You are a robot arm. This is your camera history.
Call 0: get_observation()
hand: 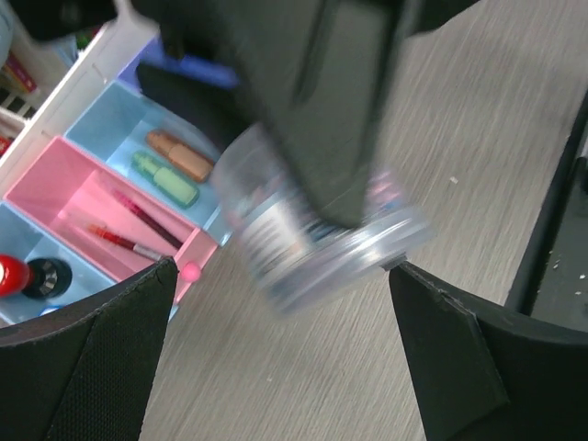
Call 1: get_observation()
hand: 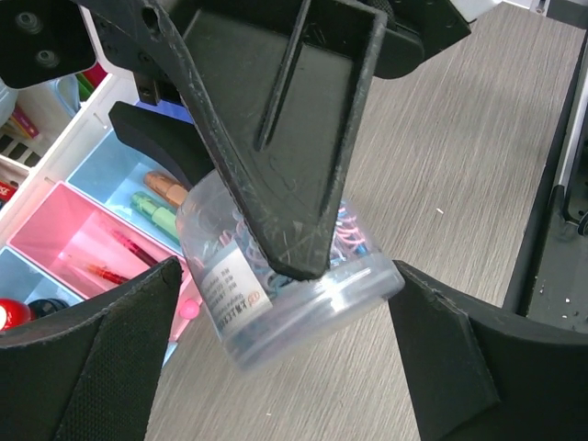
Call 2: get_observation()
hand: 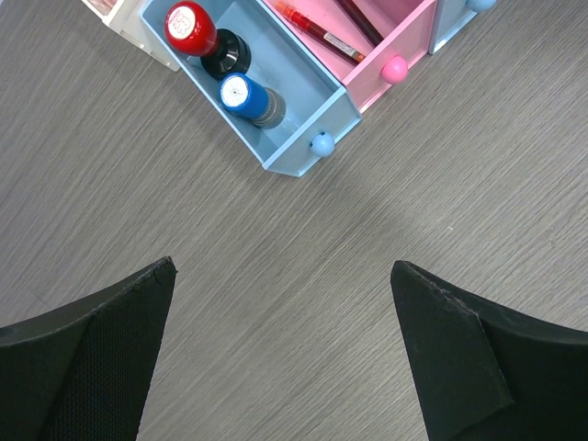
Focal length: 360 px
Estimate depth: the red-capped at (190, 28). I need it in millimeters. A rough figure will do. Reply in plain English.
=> I'd say 256 millimeters.
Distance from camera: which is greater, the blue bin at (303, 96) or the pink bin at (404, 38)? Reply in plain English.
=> I'd go with the blue bin.
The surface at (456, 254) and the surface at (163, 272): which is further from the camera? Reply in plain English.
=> Probably the surface at (456, 254).
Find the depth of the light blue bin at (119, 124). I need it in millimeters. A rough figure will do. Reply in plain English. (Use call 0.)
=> Estimated at 382 millimeters.
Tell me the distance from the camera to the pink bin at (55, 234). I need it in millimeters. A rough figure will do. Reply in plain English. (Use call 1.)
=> Approximately 369 millimeters.
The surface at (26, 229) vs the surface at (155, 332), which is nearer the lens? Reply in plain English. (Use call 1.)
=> Closer: the surface at (155, 332)
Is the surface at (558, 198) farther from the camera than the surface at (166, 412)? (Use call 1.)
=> yes
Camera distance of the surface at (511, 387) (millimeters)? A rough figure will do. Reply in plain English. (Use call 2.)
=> Roughly 72 millimeters.
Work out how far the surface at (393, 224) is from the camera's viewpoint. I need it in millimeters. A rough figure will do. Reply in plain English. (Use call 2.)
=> It's 294 millimeters away.
